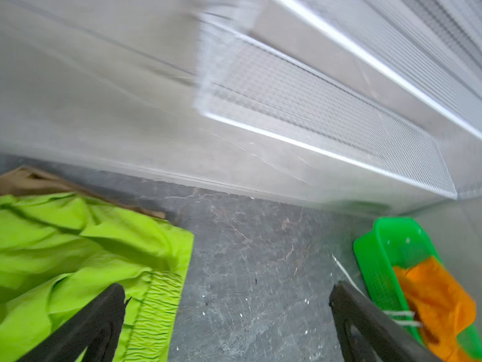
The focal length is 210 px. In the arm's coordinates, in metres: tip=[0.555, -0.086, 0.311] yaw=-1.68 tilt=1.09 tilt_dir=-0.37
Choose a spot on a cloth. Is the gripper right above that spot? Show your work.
Cloth: pixel (51, 247)
Where the gripper would land: (146, 316)
Error right in the picture ≈ -0.126 m
Error up in the picture ≈ 0.070 m
Picture right, in the arm's axes = (cos(yaw), sin(yaw)) = (cos(-1.68), sin(-1.68)) = (-0.109, -0.994)
Picture up, in the arm's axes = (-sin(yaw), cos(yaw)) = (0.994, -0.109)
Move = error right × picture right + error up × picture up = -0.126 × (-0.109, -0.994) + 0.070 × (0.994, -0.109) = (0.083, 0.118) m
New position = tip + move = (0.555, -0.086) + (0.083, 0.118) = (0.638, 0.032) m
Distance to move = √(0.083² + 0.118²) = 0.144 m
Lined up (within 0.02 m)? 0.144 ≥ 0.02, so no
